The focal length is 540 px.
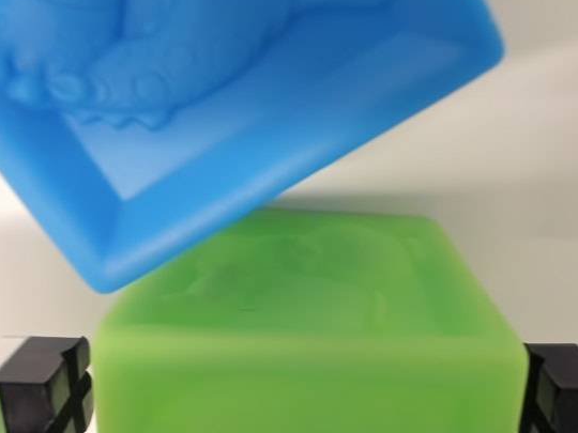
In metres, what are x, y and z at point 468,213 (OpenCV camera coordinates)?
(0.038, -0.001, 0.113)

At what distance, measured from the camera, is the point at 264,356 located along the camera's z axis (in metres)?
0.07

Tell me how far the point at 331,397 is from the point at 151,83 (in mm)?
44

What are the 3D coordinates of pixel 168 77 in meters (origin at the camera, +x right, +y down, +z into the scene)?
(-0.013, -0.015, 0.060)

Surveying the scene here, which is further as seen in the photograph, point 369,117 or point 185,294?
point 185,294

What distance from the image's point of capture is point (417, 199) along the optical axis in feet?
0.37

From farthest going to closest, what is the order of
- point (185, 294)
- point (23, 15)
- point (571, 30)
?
1. point (571, 30)
2. point (185, 294)
3. point (23, 15)

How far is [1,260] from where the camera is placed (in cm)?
12.2

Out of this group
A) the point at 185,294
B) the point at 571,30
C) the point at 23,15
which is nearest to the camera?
the point at 23,15

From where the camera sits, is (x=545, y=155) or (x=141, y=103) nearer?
(x=141, y=103)

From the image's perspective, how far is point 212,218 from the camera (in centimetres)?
6.2

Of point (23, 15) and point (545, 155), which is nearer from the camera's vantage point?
point (23, 15)

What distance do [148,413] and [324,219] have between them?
0.166 ft

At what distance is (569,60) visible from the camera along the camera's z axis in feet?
0.34

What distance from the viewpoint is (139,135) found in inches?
2.45

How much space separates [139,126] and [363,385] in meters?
0.04

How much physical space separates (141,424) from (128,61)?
0.05 m

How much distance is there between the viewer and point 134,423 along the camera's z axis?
7.4 centimetres

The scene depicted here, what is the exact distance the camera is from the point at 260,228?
0.342 feet

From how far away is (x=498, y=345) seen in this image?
7.0 centimetres

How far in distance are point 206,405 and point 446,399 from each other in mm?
31

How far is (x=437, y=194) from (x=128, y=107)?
0.232ft

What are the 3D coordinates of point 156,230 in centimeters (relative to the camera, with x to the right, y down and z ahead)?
(-1.5, 0.2, 6.3)
